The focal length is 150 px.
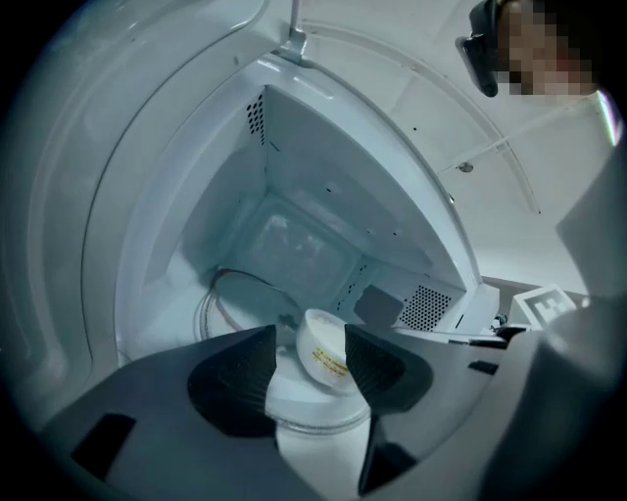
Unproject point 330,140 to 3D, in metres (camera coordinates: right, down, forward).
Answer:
(0.011, -0.067, 0.075)

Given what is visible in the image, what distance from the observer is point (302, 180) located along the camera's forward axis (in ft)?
0.608

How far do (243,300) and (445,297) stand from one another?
0.915ft

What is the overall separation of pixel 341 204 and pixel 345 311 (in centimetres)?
23.5

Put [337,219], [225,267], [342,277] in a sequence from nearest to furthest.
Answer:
[225,267], [337,219], [342,277]

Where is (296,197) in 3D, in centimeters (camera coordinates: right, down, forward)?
(-2.8, -10.4, 26.5)

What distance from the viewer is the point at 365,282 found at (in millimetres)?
319

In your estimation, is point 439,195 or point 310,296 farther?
point 310,296

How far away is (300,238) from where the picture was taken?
0.334 meters

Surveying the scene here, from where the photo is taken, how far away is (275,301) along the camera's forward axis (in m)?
0.246

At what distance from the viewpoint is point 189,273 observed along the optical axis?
0.138 metres

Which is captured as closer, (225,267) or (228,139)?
(228,139)

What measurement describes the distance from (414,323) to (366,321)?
0.094 meters

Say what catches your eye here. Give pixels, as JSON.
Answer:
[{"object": "glass turntable", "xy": [220, 303]}, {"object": "white bowl", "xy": [323, 354]}]

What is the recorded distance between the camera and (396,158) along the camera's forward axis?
0.075 metres

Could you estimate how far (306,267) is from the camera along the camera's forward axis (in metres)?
0.347

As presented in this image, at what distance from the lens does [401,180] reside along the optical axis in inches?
3.09

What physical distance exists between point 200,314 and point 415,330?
0.264 m
